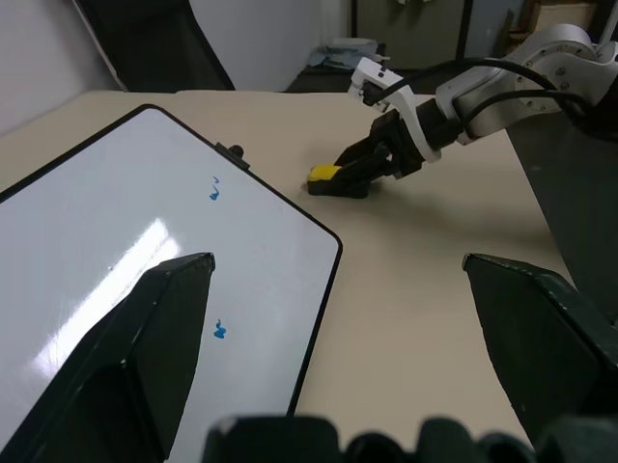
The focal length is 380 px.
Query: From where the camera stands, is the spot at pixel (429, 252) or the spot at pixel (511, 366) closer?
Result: the spot at pixel (511, 366)
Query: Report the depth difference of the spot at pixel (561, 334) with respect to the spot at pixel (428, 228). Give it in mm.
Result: -310 millimetres
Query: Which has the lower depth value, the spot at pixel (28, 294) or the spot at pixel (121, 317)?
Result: the spot at pixel (121, 317)
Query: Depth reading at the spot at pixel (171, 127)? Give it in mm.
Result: 306 millimetres
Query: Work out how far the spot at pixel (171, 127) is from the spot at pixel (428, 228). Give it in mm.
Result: 252 millimetres
